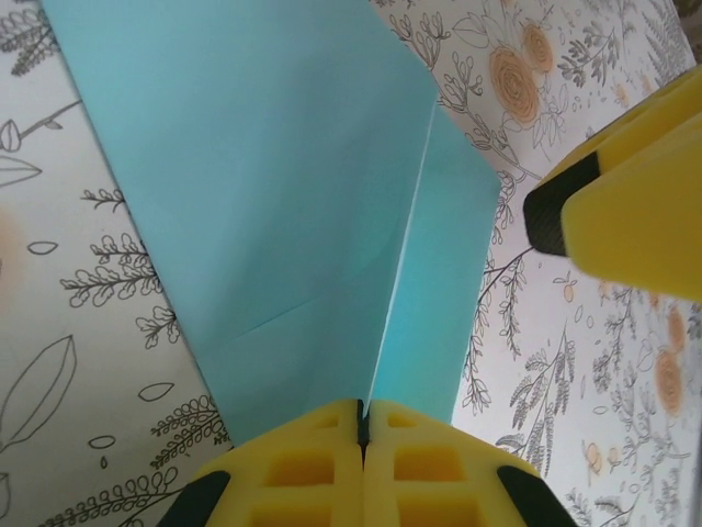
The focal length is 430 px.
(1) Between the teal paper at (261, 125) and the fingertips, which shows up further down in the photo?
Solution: the fingertips
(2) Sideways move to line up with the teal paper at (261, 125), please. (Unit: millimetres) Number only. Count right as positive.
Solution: -28
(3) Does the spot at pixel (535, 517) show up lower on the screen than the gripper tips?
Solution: yes
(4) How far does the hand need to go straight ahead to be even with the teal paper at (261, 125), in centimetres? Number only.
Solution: 5.3
